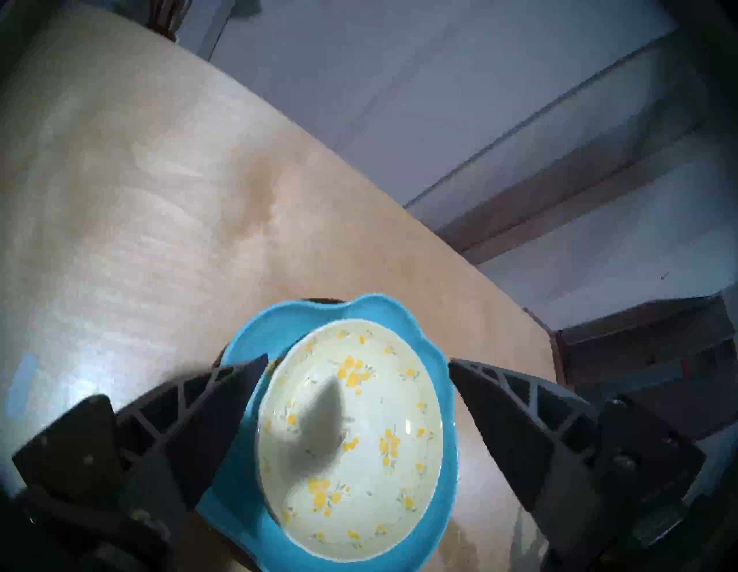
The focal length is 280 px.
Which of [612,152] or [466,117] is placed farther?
[612,152]

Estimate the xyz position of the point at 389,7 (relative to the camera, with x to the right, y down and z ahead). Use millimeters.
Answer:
(104, -1154, 974)

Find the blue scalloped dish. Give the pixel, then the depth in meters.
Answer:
(279, 332), 0.192 meters

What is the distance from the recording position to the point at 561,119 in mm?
1267

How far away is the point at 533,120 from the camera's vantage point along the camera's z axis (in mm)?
1306

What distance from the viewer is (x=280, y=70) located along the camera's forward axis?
1.24 meters

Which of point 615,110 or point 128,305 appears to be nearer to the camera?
point 128,305

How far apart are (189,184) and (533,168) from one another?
184.6 centimetres

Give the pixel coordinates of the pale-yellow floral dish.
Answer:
[359, 440]

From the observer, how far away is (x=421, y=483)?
0.678ft

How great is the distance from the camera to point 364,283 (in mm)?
318

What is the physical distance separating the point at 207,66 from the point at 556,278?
249.7 cm

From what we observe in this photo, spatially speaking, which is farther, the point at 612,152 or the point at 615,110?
the point at 612,152

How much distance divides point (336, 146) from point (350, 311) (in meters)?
1.39

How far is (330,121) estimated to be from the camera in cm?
145.5

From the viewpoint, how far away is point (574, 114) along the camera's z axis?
122.6 centimetres

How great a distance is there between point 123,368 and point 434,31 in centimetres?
150.7

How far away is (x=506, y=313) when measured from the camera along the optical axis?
0.54 m

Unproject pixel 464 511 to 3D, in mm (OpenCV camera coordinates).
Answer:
(120, 273, 296)
